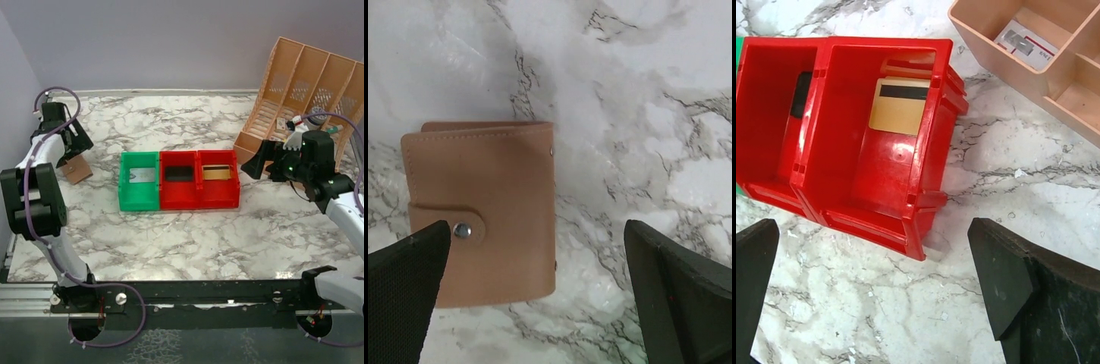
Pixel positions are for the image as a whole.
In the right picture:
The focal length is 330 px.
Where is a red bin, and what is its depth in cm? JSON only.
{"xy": [861, 205], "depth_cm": 36.0}
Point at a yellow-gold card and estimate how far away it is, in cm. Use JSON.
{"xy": [900, 101], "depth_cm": 33.9}
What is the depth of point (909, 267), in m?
0.331
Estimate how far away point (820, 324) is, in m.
0.379
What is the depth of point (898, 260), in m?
0.337
